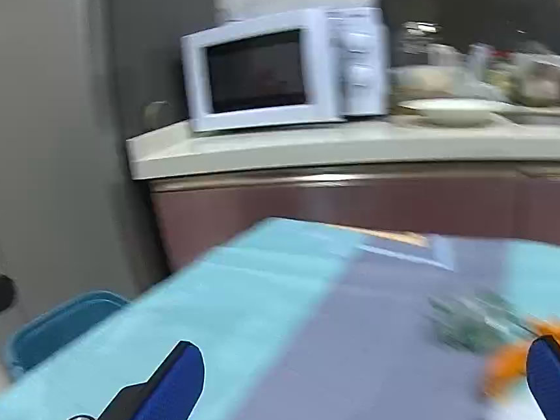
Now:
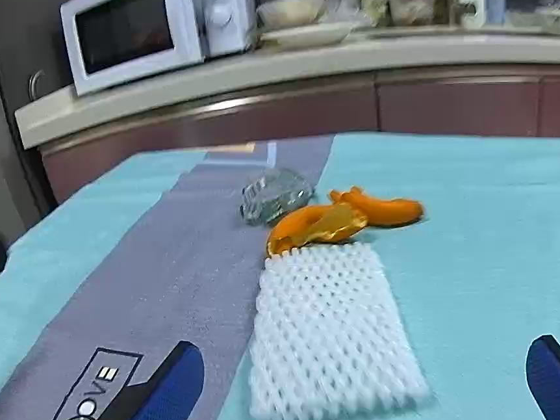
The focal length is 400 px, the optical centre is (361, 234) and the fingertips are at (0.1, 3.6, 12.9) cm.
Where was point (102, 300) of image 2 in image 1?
[283, 415]
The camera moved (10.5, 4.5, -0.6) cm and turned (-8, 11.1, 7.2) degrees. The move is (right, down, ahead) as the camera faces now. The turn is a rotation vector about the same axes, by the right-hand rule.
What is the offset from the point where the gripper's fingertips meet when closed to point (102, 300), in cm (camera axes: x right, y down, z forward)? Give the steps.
Same point in image 1: (283, 415)
Lens distortion: too large to triangulate
Depth by eye: about 24.5 cm
Right of the camera: about -18.9 cm
Down from the camera: about 4.8 cm
Offset = (right, down, depth) - fingertips = (-18.9, 4.8, 24.5) - (0.1, 3.6, 12.9) = (-19.0, 1.2, 11.6) cm
Would the fingertips close on that exact spot? no
